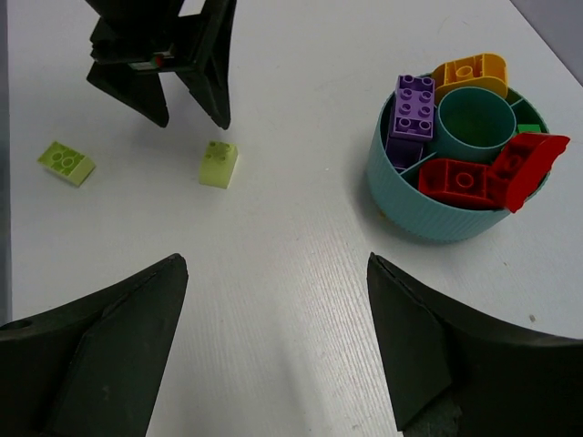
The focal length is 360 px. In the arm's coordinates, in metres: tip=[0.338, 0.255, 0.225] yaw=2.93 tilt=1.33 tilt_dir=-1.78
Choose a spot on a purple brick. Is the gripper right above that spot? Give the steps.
Purple brick: at (414, 105)
Spot straight below the gripper: (282, 334)
Error right in the image ~ 0.110 m
Error up in the image ~ 0.171 m
Image right, in the arm's axes = (cos(yaw), sin(yaw)) = (cos(2.93), sin(2.93)) = (-0.978, 0.210)
Image up, in the arm's axes = (-sin(yaw), cos(yaw)) = (-0.210, -0.978)
Move = error right * image right + error up * image up = 0.110 * (-0.978, 0.210) + 0.171 * (-0.210, -0.978) = (-0.143, -0.144) m
New position = tip + move = (0.338, 0.255) + (-0.143, -0.144) = (0.195, 0.111) m
Length of the move = sqrt((-0.143)**2 + (-0.144)**2) = 0.203 m
Lined up (within 0.02 m)? 0.203 >= 0.02, so no
